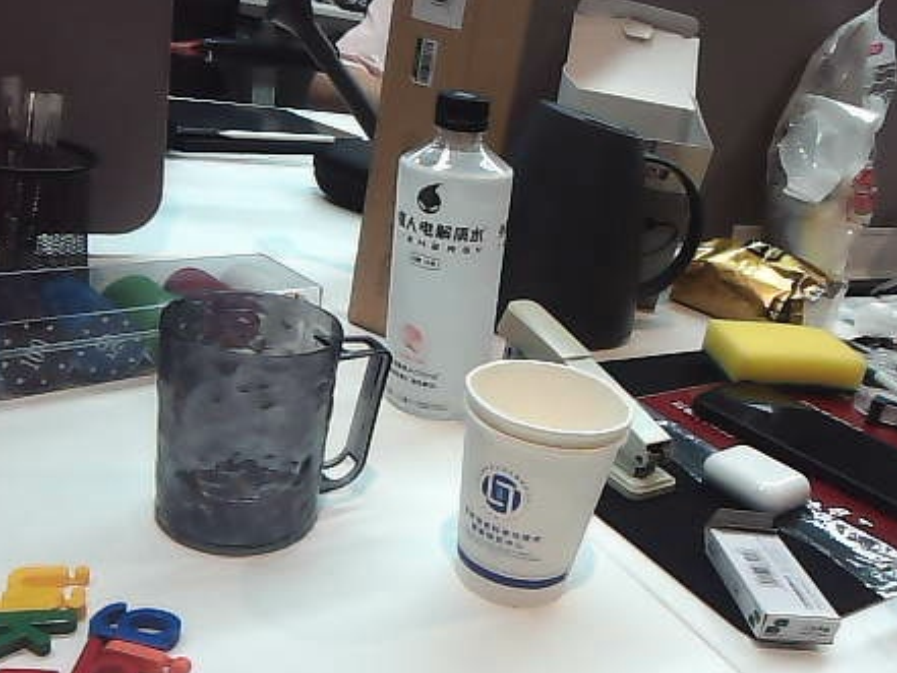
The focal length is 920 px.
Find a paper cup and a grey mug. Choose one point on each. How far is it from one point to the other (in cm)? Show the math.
Paper cup: at (542, 478), depth ≈ 38.5 cm
Grey mug: at (247, 421), depth ≈ 38.4 cm
Gap in the image plane ≈ 12.5 cm
Depth gap = 38.5 - 38.4 = 0.1 cm
Total distance = sqrt(gap in the image plane^2 + depth gap^2) = sqrt(12.5^2 + 0.1^2) = 12.5 cm
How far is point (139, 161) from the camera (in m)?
0.676
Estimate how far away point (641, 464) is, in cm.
52.9
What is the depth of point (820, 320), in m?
0.886
